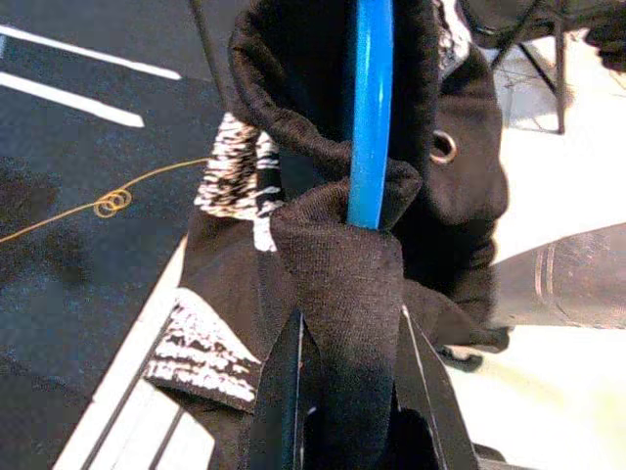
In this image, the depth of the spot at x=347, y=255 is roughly 0.068 metres.
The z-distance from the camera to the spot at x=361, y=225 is 0.076 metres.
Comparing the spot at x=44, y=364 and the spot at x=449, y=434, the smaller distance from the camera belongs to the spot at x=449, y=434.
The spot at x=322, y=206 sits 0.077 metres from the camera.
